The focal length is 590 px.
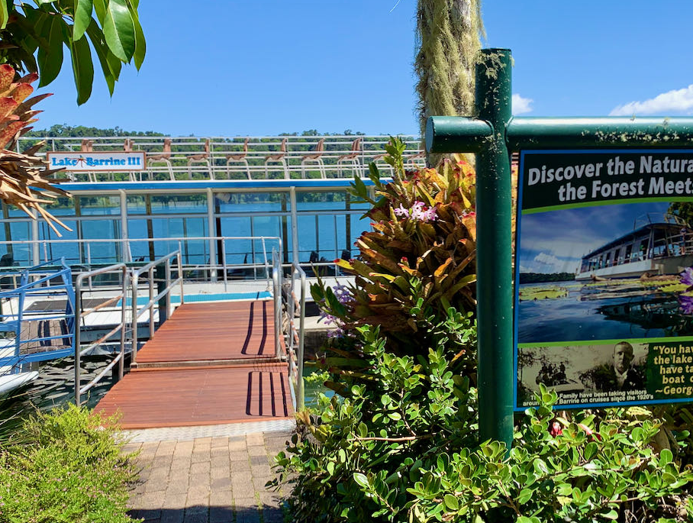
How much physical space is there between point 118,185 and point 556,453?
592 inches

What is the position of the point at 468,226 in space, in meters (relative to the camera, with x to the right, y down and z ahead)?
(0.50, -0.14, 2.42)

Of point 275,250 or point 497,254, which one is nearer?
point 497,254

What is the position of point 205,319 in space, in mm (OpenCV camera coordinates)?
(-2056, 855, 8806)

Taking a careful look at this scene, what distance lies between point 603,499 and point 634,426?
466 millimetres

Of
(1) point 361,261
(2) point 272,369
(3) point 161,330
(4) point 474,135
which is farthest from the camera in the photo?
(3) point 161,330

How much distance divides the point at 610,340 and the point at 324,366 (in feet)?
4.28

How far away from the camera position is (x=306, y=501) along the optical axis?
2.57 meters

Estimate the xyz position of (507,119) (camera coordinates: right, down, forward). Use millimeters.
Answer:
(461, -404, 1689)

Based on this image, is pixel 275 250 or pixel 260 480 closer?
pixel 260 480

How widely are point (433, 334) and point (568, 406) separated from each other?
70cm

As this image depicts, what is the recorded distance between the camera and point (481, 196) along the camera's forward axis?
1.70 meters

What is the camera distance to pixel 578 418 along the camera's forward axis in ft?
6.47

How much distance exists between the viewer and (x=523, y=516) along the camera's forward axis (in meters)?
1.43

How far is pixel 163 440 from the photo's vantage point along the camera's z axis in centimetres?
419

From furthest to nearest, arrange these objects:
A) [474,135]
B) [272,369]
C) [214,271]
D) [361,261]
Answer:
[214,271] → [272,369] → [361,261] → [474,135]

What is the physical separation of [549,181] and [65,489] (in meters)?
2.22

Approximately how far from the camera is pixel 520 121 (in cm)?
168

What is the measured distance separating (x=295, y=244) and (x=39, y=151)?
9601mm

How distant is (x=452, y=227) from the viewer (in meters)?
2.50

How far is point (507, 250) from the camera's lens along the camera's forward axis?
1.69 metres

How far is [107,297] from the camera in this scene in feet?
41.9

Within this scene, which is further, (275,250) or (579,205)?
(275,250)
